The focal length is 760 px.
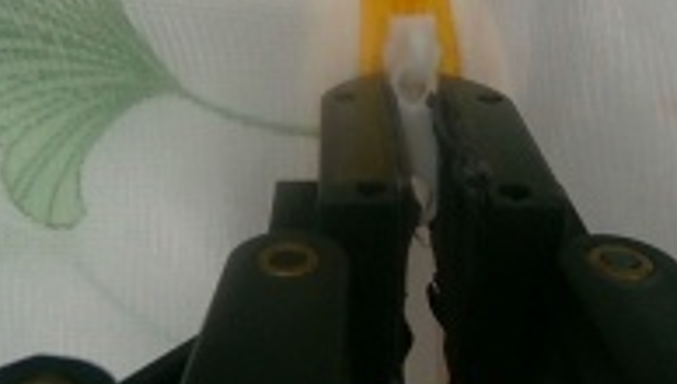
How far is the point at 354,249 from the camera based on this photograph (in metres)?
0.08

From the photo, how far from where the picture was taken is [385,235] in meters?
0.08

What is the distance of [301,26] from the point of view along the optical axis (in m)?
0.12

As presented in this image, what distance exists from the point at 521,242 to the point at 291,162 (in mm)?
49

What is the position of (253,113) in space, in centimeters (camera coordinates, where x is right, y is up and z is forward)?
(-1.3, 1.2, 11.7)

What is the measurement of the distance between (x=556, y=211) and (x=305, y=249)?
0.083 ft

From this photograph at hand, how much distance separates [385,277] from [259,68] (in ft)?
0.16

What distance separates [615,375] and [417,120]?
52 millimetres

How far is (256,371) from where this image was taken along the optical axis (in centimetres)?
6.1

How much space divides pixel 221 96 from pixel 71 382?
63 millimetres

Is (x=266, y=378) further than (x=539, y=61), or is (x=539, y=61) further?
(x=539, y=61)

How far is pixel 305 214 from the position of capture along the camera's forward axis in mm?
85

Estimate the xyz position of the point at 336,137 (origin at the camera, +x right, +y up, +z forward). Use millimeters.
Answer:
(0, 7, 90)

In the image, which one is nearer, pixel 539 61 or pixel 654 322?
pixel 654 322

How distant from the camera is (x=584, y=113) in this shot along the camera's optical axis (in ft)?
0.42

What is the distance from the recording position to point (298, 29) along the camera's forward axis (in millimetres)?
117

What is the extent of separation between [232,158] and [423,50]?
0.110 ft

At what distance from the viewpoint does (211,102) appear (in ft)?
0.39

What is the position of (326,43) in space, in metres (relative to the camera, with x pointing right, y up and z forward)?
(-0.002, 0.024, 0.119)

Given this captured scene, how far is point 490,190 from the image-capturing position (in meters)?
0.08
